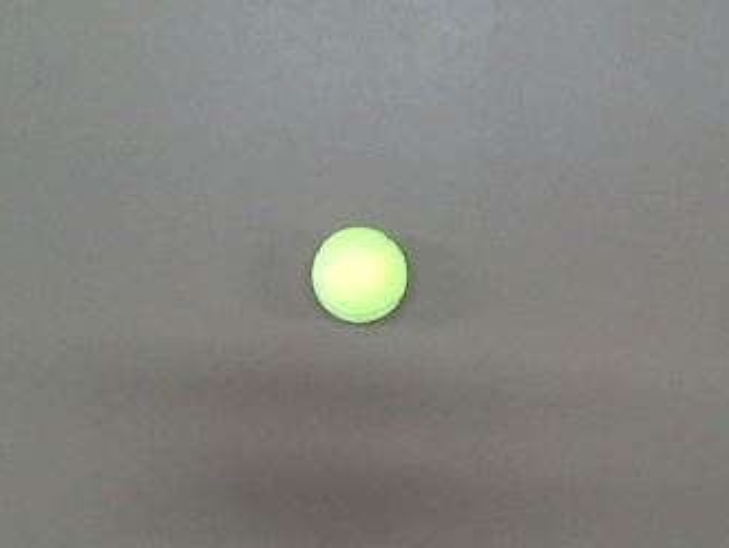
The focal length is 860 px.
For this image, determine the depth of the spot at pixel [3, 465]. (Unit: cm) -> Approximately 65.7 cm.
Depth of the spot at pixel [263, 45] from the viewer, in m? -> Approximately 0.602 m.
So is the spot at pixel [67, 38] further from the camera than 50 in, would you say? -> no
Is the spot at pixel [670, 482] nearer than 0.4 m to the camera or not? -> no
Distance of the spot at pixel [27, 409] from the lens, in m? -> 0.649 m from the camera.
